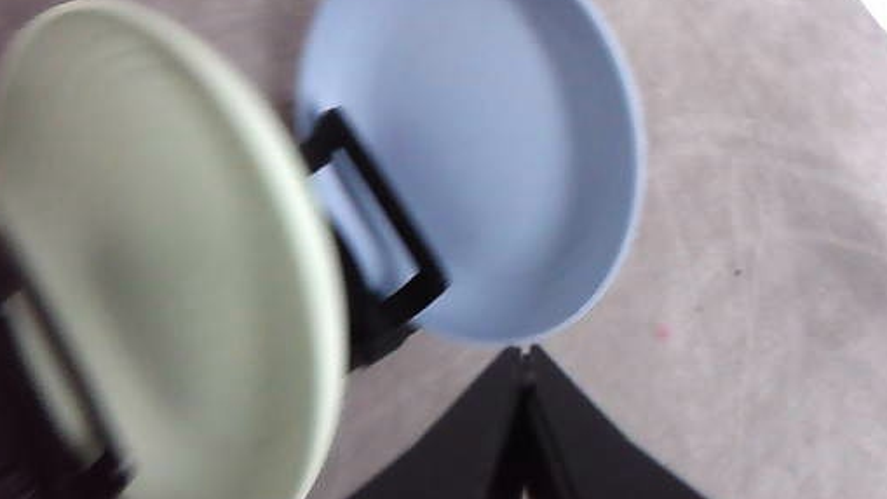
Should you shift left or right to be lined up with the plate @ column 157, row 220? Answer: Left
Tell me whether the jaws would still fall short of the plate @ column 157, row 220 once pushed 9.8 cm along their axis. Answer: Yes
